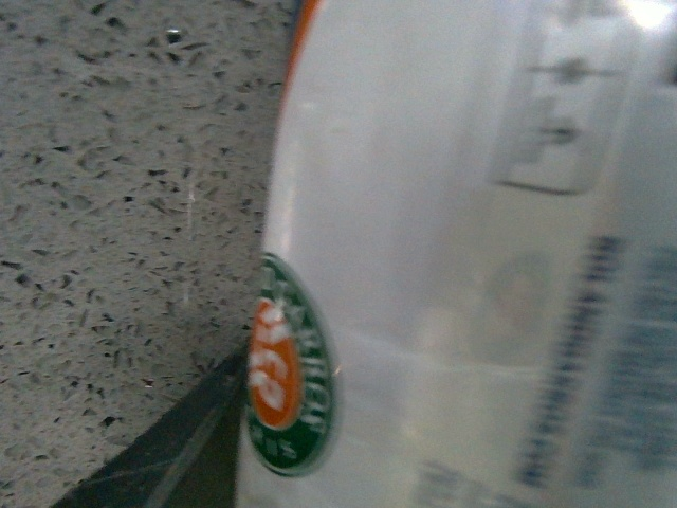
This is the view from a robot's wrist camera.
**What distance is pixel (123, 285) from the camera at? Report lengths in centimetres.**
around 9.2 centimetres

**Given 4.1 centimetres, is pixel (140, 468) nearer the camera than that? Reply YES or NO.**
NO

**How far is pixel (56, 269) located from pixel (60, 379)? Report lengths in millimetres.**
around 26 millimetres

